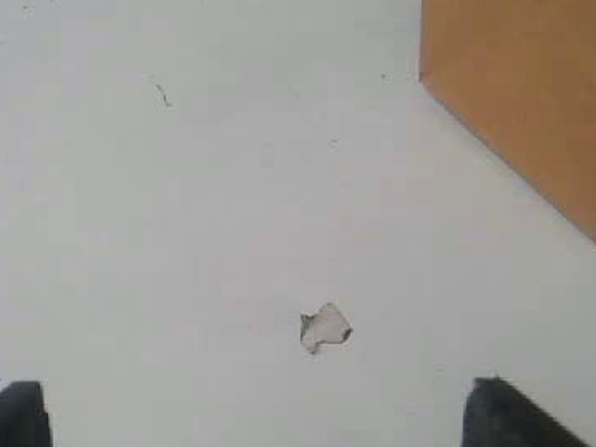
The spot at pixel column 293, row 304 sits 33.9 cm from the camera.
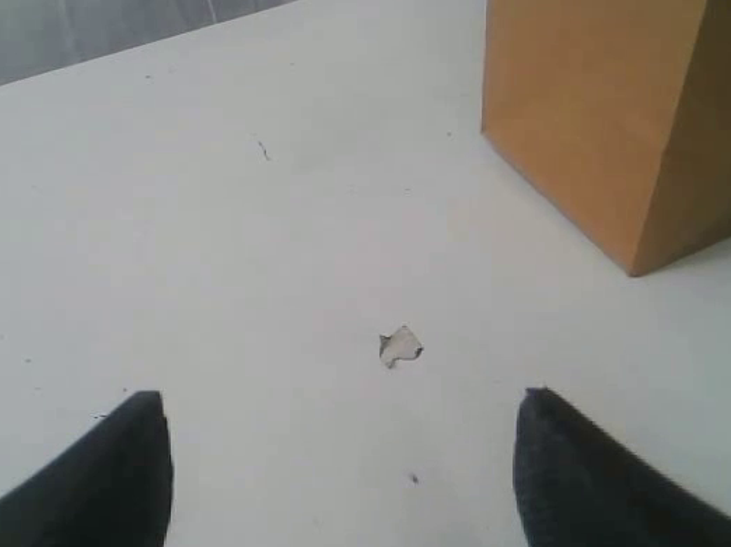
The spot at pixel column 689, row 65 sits 26.2 cm from the camera.
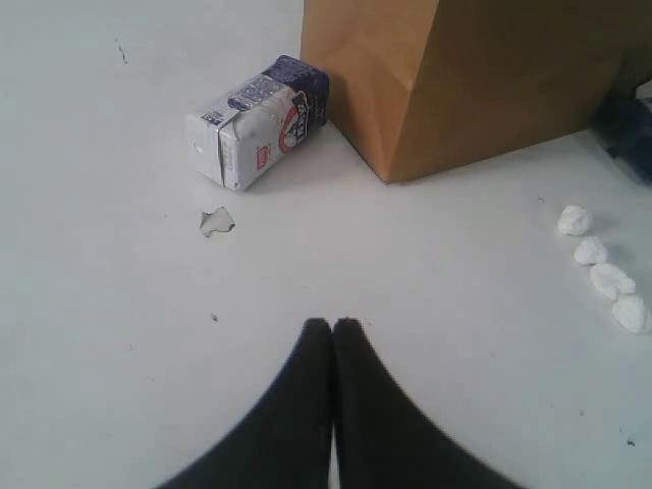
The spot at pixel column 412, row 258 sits 30.6 cm from the camera.
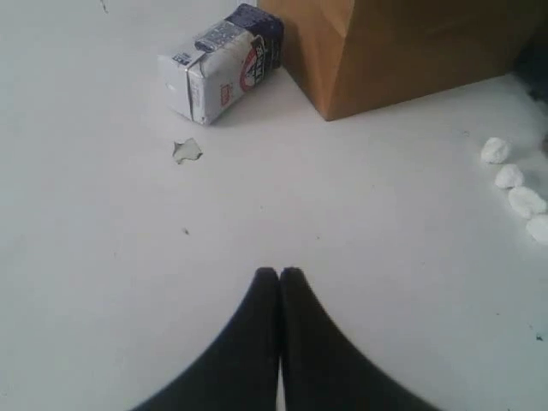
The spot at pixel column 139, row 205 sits 26.5 cm from the camera.
